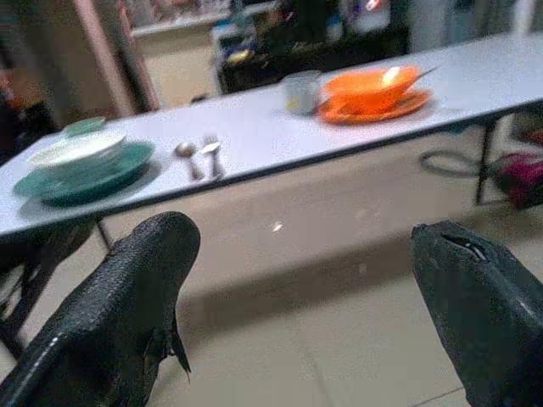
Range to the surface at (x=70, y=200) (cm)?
50.8 centimeters
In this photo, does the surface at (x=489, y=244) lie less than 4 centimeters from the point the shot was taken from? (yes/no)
no
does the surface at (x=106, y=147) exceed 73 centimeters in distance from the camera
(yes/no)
no
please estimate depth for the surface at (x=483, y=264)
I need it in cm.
7.1 centimeters
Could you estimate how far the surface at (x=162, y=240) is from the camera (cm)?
7.9 centimeters
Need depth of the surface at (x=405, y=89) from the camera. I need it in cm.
62.7 centimeters
